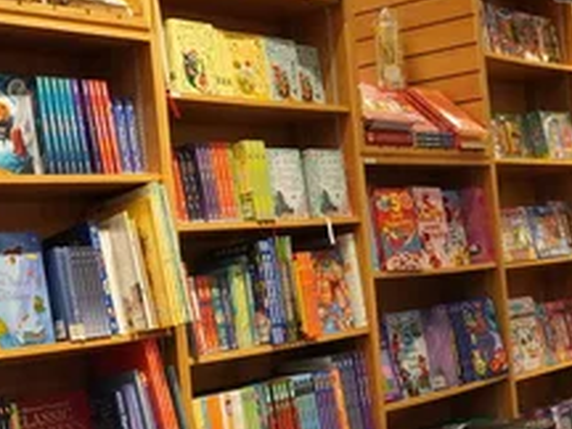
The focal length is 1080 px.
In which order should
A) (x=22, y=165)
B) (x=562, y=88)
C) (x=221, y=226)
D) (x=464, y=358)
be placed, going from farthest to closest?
(x=562, y=88), (x=464, y=358), (x=221, y=226), (x=22, y=165)

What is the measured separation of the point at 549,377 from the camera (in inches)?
200

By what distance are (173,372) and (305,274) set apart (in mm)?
665

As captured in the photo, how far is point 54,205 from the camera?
3008 millimetres

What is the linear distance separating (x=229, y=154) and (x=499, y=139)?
6.01 ft

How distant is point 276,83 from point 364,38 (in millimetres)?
1229

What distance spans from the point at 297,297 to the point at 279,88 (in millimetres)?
689

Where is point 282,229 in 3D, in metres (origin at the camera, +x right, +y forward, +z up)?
(-0.01, 3.55, -0.05)

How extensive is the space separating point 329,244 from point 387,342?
0.54 metres

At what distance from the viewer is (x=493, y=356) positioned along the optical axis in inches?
169

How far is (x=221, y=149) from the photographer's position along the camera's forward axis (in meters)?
3.25

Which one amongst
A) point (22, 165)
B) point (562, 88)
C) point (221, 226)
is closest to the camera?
point (22, 165)

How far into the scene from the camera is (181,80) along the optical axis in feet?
10.2

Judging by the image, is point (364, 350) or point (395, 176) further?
point (395, 176)

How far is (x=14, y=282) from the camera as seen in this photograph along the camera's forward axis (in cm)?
262

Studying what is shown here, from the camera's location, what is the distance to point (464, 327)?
4213mm

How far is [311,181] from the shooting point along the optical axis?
356 cm

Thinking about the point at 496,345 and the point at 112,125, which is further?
the point at 496,345

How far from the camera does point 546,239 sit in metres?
4.87

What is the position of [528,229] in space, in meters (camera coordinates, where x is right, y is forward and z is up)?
(1.05, 4.76, -0.06)

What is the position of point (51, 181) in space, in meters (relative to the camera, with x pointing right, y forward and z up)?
(-0.57, 2.63, 0.08)

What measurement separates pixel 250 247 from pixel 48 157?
2.62 ft

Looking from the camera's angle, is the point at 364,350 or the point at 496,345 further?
the point at 496,345
